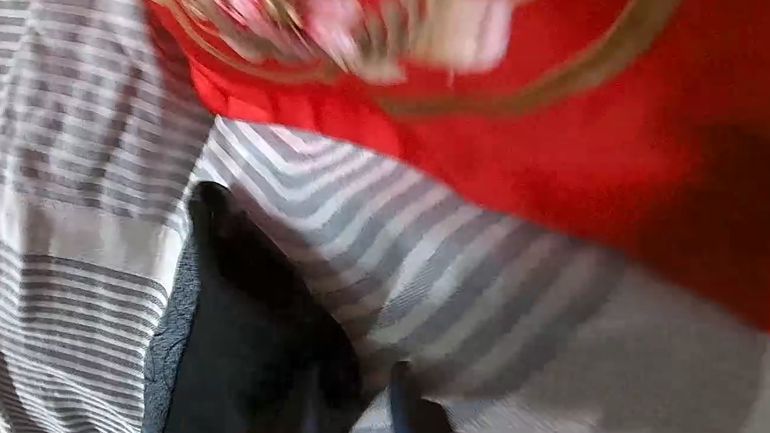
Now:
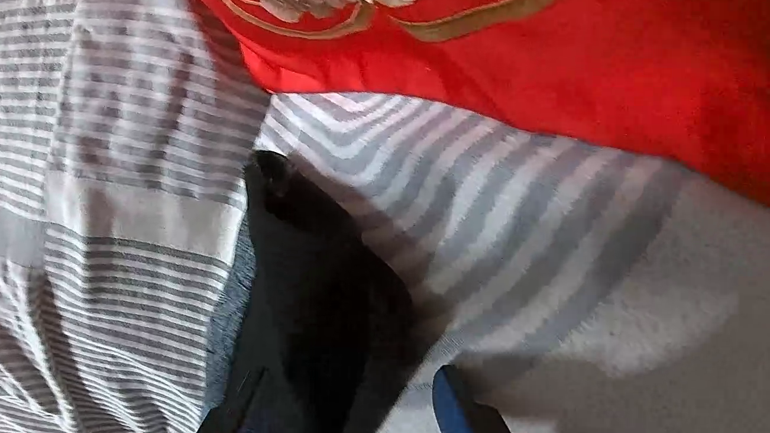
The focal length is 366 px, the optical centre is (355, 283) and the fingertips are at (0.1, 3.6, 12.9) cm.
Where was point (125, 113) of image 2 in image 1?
[69, 126]
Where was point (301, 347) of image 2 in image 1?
[248, 381]
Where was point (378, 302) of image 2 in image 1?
[324, 347]
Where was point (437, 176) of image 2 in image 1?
[386, 239]
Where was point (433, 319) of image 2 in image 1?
[375, 372]
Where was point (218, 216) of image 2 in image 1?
[156, 237]
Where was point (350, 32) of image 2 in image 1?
[313, 82]
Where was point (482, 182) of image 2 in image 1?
[431, 253]
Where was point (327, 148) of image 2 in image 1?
[272, 185]
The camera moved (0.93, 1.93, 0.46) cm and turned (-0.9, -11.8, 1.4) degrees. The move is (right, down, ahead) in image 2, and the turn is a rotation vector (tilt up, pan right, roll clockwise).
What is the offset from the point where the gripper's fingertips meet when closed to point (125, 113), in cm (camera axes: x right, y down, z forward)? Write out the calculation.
In image 1: (69, 126)
Lens distortion: too large to triangulate
Estimated depth ≈ 22.4 cm
Right of the camera ≈ -18.2 cm
Down from the camera ≈ -13.4 cm
From the fingertips = (right, down, depth) - fingertips = (-18.2, -13.4, 22.4) - (0.1, 3.6, 12.9) = (-18.3, -17.0, 9.5) cm
Would closing now pinch that exact spot? no
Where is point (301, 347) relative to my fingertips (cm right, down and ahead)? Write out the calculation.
In image 1: (248, 381)
Lens distortion: too large to triangulate
Estimated depth ≈ 14.3 cm
Right of the camera = (x - centre x) × depth / focal length = (301 - 355) × 14.3 / 366 = -2.1 cm
Down from the camera = (y - centre y) × depth / focal length = (347 - 283) × 14.3 / 366 = 2.5 cm
From the fingertips = (right, down, depth) - fingertips = (-2.1, 2.5, 14.3) - (0.1, 3.6, 12.9) = (-2.2, -1.1, 1.4) cm
Would closing now pinch that exact spot? no
